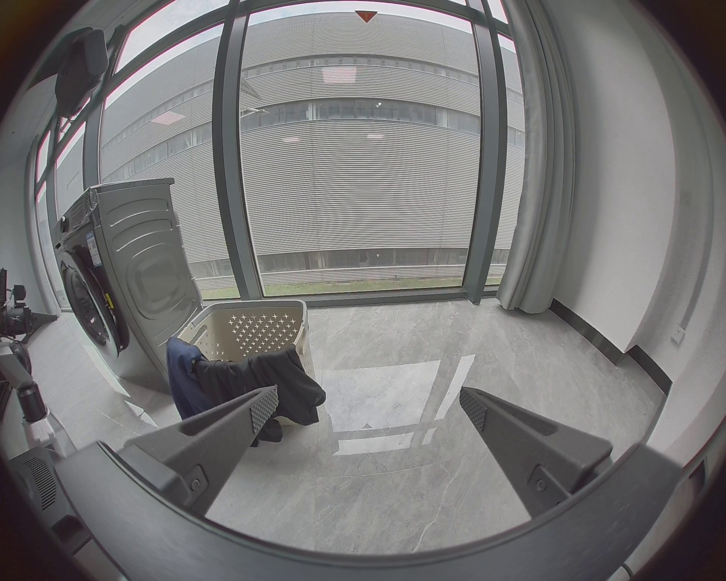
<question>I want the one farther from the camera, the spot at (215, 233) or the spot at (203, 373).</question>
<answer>spot at (215, 233)</answer>
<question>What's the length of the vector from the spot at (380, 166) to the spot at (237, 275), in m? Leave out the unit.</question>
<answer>1.009</answer>
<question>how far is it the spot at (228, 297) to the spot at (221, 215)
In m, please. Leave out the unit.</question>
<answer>0.616</answer>
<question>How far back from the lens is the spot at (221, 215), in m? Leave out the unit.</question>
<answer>0.848</answer>
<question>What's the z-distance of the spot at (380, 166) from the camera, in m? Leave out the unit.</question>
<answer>0.978</answer>
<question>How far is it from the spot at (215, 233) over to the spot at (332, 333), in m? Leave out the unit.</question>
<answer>0.946</answer>
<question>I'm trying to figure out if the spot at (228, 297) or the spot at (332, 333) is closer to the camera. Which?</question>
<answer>spot at (332, 333)</answer>
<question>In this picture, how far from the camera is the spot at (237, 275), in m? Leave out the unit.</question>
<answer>1.008</answer>
